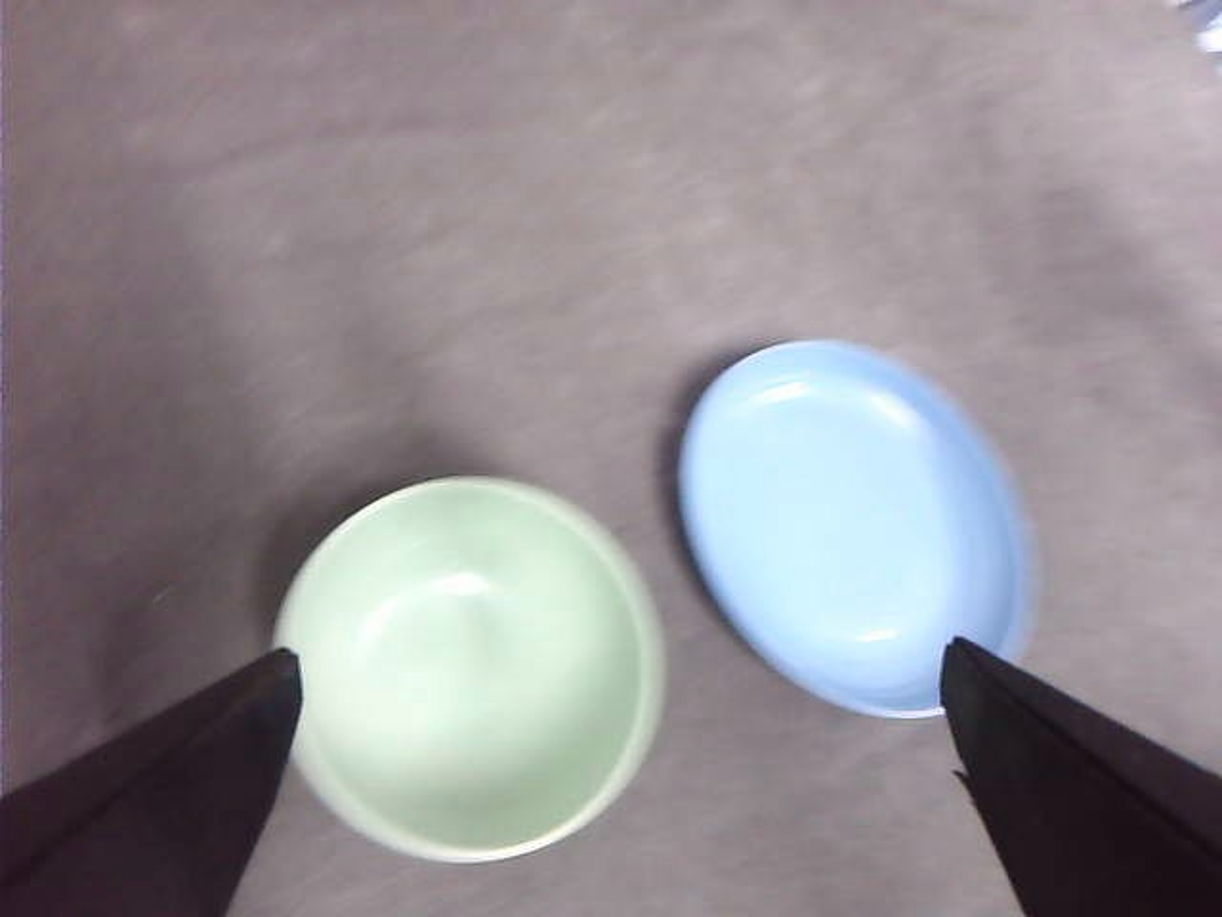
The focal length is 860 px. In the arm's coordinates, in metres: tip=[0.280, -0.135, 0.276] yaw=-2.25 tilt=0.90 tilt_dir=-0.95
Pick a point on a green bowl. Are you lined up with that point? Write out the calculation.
Green bowl: pixel (472, 631)
Going straight down, the gripper lands at: (432, 828)
Gap right in the picture ≈ 0.013 m
Gap up in the picture ≈ 0.081 m
Picture right, in the arm's axes = (cos(yaw), sin(yaw)) = (cos(-2.25), sin(-2.25)) = (-0.628, -0.778)
Picture up, in the arm's axes = (-sin(yaw), cos(yaw)) = (0.778, -0.628)
Move = gap right × picture right + gap up × picture up = 0.013 × (-0.628, -0.778) + 0.081 × (0.778, -0.628) = (0.055, -0.061) m
New position = tip + move = (0.280, -0.135) + (0.055, -0.061) = (0.335, -0.196) m
Length of the move = √(0.055² + (-0.061)²) = 0.082 m
Lined up (within 0.02 m)? 0.082 ≥ 0.02, so no
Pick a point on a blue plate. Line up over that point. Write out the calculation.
Blue plate: pixel (854, 526)
Going straight down, the gripper lands at: (432, 828)
Gap right in the picture ≈ 0.209 m
Gap up in the picture ≈ 0.156 m
Picture right, in the arm's axes = (cos(yaw), sin(yaw)) = (cos(-2.25), sin(-2.25)) = (-0.628, -0.778)
Picture up, in the arm's axes = (-sin(yaw), cos(yaw)) = (0.778, -0.628)
Move = gap right × picture right + gap up × picture up = 0.209 × (-0.628, -0.778) + 0.156 × (0.778, -0.628) = (-0.010, -0.261) m
New position = tip + move = (0.280, -0.135) + (-0.010, -0.261) = (0.270, -0.396) m
Length of the move = √((-0.010)² + (-0.261)²) = 0.261 m
Lined up to begin with (within 0.02 m)? 0.261 ≥ 0.02, so no
